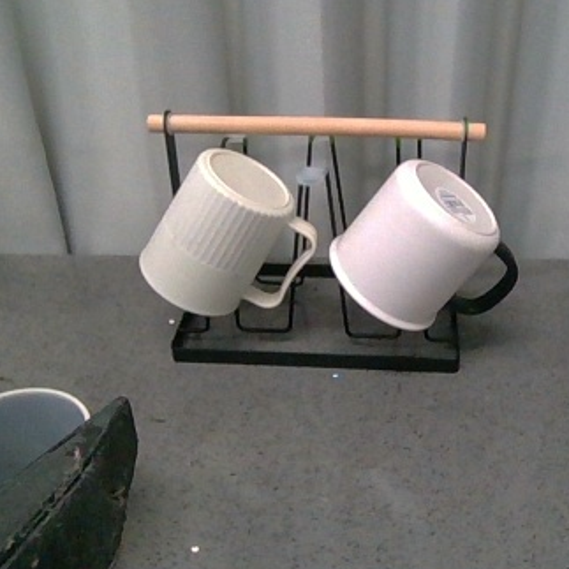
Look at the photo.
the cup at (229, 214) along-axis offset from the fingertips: 34 centimetres
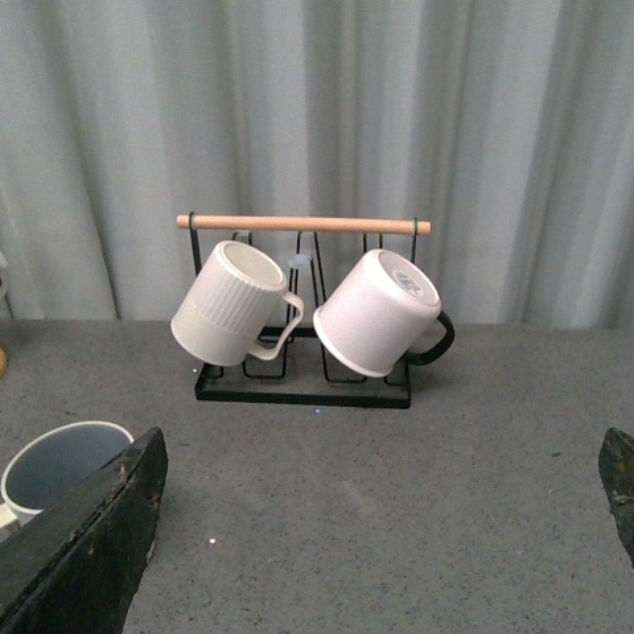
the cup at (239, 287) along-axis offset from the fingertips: 34 centimetres
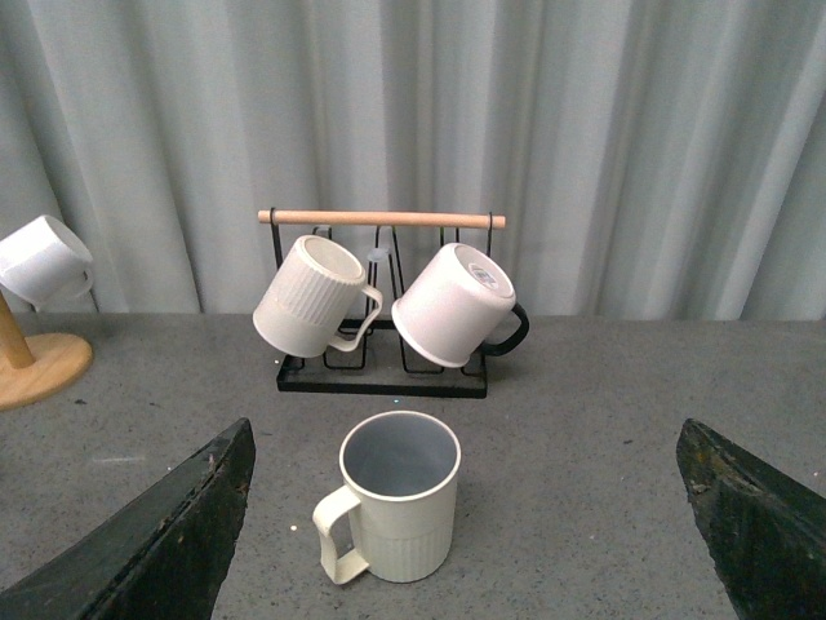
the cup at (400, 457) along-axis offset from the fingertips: 22 centimetres
